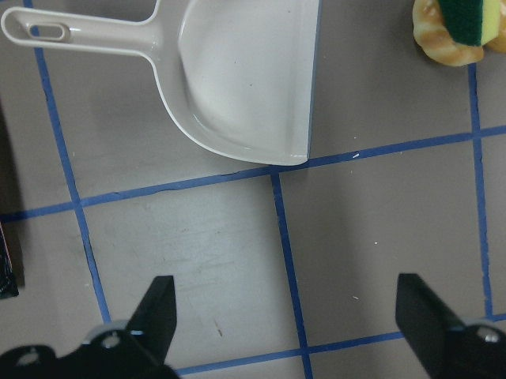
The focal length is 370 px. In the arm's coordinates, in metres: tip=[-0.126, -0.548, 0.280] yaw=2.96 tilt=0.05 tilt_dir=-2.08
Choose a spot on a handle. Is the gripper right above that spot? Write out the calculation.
Handle: at (34, 28)
Where the gripper would land: (270, 184)
Offset right in the picture ~ -0.223 m
Offset up in the picture ~ 0.162 m
Picture right, in the arm's axes = (cos(yaw), sin(yaw)) = (cos(2.96), sin(2.96)) = (-0.984, 0.181)
Picture up, in the arm's axes = (-sin(yaw), cos(yaw)) = (-0.181, -0.984)
Move = offset right * picture right + offset up * picture up = -0.223 * (-0.984, 0.181) + 0.162 * (-0.181, -0.984) = (0.190, -0.200) m
New position = tip + move = (-0.126, -0.548) + (0.190, -0.200) = (0.064, -0.748) m
Distance to move = sqrt(0.190**2 + (-0.200)**2) = 0.276 m
Lined up (within 0.02 m)? 0.276 >= 0.02, so no
